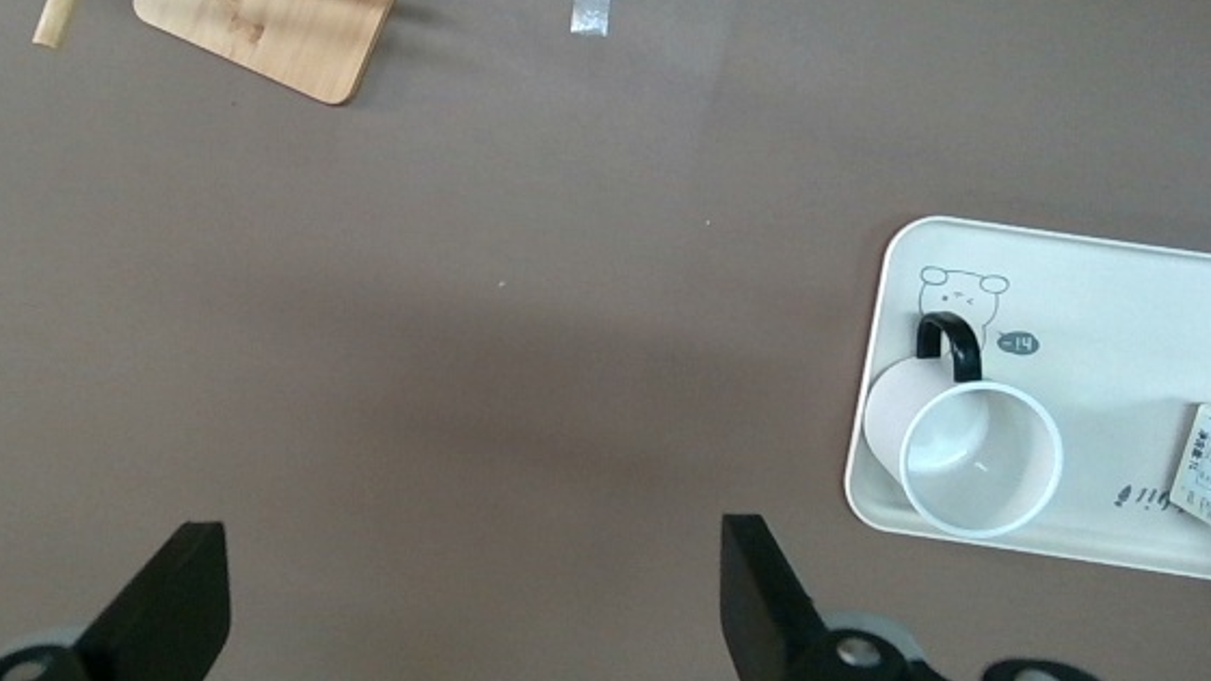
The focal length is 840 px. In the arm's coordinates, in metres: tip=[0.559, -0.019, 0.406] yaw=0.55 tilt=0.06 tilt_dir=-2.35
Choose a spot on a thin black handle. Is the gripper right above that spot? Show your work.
Thin black handle: pixel (937, 325)
Going straight down, the gripper lands at: (551, 251)
Gap right in the picture ≈ 0.240 m
Gap up in the picture ≈ -0.044 m
Picture right, in the arm's axes = (cos(yaw), sin(yaw)) = (cos(0.55), sin(0.55)) = (0.853, 0.523)
Picture up, in the arm's axes = (-sin(yaw), cos(yaw)) = (-0.523, 0.853)
Move = gap right × picture right + gap up × picture up = 0.240 × (0.853, 0.523) + (-0.044) × (-0.523, 0.853) = (0.228, 0.088) m
New position = tip + move = (0.559, -0.019) + (0.228, 0.088) = (0.787, 0.069) m
Distance to move = √(0.228² + 0.088²) = 0.244 m
Lined up (within 0.02 m)? 0.244 ≥ 0.02, so no
